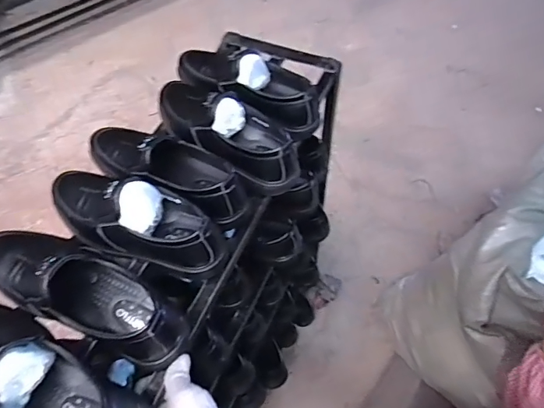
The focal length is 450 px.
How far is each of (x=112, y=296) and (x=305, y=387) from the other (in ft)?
3.785

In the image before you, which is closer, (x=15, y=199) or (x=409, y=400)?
(x=409, y=400)

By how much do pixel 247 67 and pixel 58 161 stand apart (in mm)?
1731

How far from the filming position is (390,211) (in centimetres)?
202.4

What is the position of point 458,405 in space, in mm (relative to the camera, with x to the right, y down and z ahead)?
(568, 613, 1363)

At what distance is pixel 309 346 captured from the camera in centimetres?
158.6

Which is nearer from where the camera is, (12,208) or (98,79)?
(12,208)

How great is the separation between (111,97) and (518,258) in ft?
6.845

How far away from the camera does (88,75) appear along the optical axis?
8.358ft

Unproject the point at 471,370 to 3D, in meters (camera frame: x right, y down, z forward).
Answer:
(0.568, 0.475, 1.277)

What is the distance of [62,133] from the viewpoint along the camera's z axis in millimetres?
2240

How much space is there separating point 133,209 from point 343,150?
186.3cm

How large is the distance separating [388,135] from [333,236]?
54.8 cm

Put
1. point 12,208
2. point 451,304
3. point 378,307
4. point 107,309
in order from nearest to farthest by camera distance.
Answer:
point 107,309 → point 451,304 → point 378,307 → point 12,208

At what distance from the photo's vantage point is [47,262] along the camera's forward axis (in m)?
0.515

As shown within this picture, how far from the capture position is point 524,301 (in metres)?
1.047

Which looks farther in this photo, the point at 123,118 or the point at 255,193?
the point at 123,118

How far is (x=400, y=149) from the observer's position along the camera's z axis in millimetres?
2122

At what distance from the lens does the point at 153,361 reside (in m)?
0.525

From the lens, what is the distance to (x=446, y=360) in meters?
1.349

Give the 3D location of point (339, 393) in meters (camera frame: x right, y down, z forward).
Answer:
(0.229, 0.644, 1.519)

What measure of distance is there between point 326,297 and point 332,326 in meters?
0.103

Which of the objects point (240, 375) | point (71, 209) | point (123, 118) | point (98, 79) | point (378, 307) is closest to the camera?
point (71, 209)
